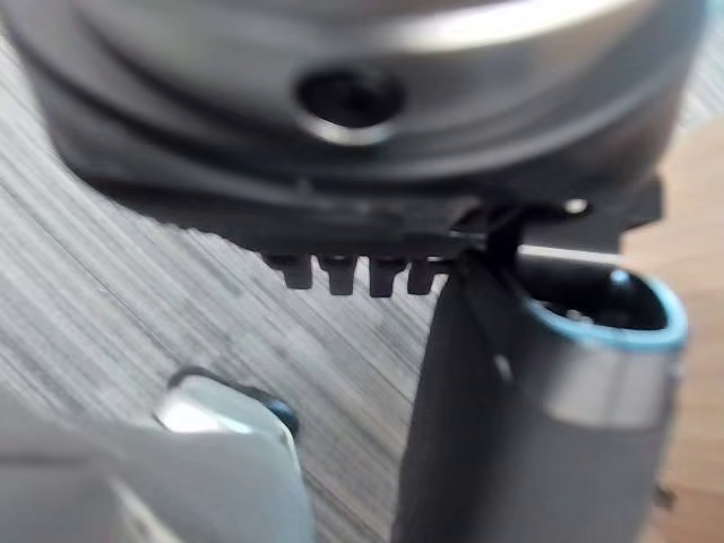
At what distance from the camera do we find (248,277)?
0.525 meters

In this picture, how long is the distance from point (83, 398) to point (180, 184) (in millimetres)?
563

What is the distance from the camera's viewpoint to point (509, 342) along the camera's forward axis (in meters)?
0.048

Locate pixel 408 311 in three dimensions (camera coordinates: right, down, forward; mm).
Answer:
(57, 37, 608)

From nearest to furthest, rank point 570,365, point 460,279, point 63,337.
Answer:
1. point 570,365
2. point 460,279
3. point 63,337

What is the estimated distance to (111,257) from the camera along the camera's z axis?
18.77 inches

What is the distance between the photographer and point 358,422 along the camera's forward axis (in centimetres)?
54.7

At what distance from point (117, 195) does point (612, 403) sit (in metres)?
0.072

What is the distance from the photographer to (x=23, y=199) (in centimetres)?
46.1

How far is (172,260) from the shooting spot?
19.61 inches

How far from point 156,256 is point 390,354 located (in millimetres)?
392

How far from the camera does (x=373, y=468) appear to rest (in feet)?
1.785

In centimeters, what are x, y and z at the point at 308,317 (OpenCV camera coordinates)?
(-11.2, 4.2, 54.7)

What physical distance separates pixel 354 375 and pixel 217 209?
528 mm

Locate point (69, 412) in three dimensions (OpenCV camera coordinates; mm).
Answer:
(-403, 158, 438)

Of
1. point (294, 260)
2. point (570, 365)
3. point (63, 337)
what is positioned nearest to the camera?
point (570, 365)

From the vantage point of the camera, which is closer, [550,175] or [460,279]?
[550,175]

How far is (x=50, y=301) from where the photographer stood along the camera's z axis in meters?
0.450

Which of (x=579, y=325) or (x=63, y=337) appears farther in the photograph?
(x=63, y=337)

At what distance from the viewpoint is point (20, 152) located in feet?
1.538

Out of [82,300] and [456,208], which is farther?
[82,300]

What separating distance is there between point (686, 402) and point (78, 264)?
0.815 meters

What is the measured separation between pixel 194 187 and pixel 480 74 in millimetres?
40
